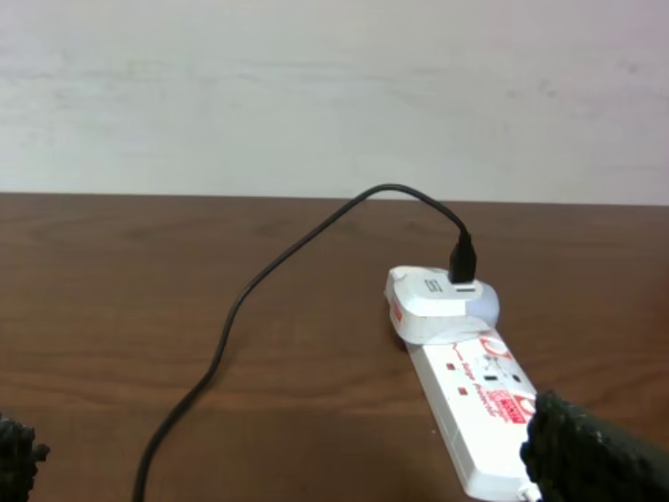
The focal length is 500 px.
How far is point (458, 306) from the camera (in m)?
0.335
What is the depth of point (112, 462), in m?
0.285
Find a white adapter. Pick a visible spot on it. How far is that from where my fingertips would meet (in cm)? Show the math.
Where the fingertips would meet: at (261, 457), depth ≈ 9.5 cm
White adapter: at (479, 392), depth ≈ 30.1 cm
Forward = object depth − fingertip depth = 30.1 − 9.5 = 20.6 cm
Right of the fingertips ≈ 13.2 cm
Down from the fingertips ≈ 3.7 cm
Straight-line distance = √(forward² + right² + down²) = √(20.6² + 13.2² + 3.7²) = 24.7 cm
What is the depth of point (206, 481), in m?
0.276
